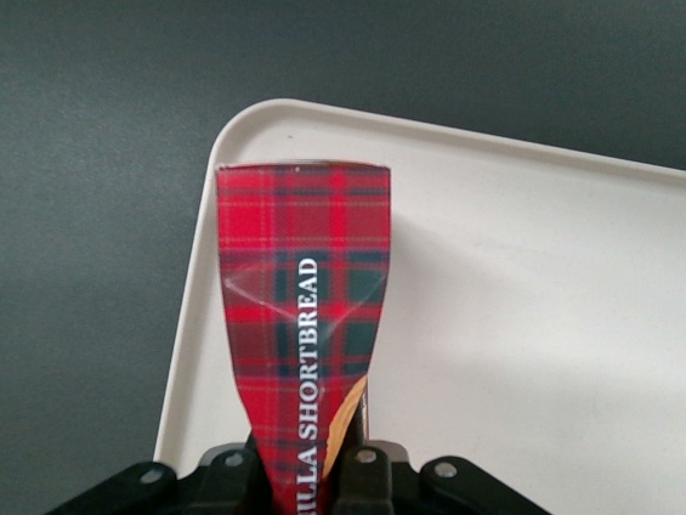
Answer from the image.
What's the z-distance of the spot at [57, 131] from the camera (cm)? Somewhere near 23.4 centimetres.
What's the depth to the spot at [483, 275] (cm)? The camera is 22.6 centimetres from the spot at [483, 275].
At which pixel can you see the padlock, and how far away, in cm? I don't see any padlock in this image.
